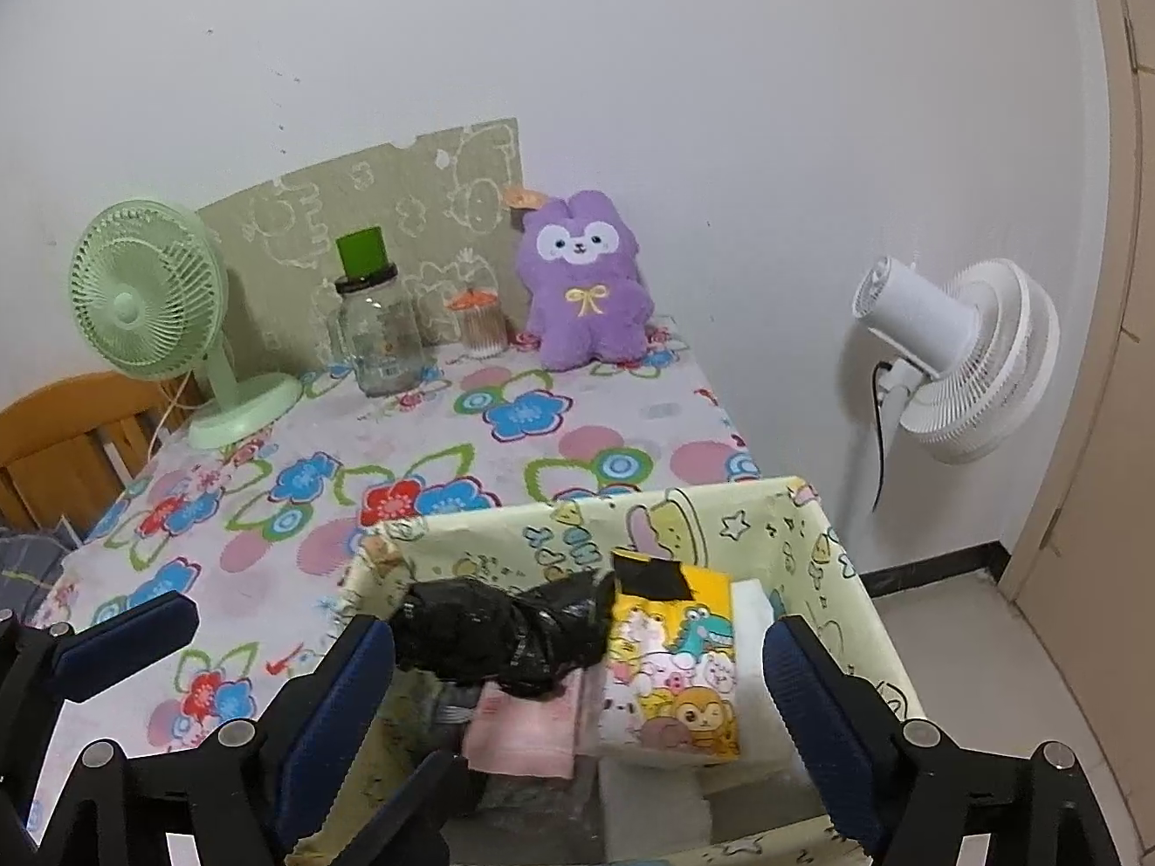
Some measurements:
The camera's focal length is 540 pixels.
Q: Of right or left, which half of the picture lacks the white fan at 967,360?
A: Left.
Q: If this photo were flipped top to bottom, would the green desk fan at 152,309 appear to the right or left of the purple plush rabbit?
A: Left.
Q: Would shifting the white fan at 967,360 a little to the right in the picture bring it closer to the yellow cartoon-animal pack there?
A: No.
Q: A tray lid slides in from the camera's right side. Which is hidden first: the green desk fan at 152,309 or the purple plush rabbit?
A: The purple plush rabbit.
